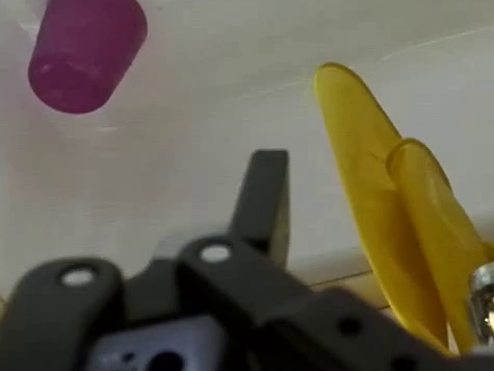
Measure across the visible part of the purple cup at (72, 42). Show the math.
Physical size ≈ 6.7 cm
Opposite edges: (39, 31), (130, 62)
Size in pixels = √((130 − 39)² + (62 − 31)²) = 96 px
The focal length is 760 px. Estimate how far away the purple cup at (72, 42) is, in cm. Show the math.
Distance from the camera = focal length × physical size ÷ size in pixels = 760 × 6.7 ÷ 96 = 53.0 cm
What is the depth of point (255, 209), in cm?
13.1
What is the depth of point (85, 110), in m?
0.55
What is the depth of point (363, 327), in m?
0.09
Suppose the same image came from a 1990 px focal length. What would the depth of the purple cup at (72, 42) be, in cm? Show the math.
Distance from the camera = focal length × physical size ÷ size in pixels = 1990 × 6.7 ÷ 96 = 138.9 cm
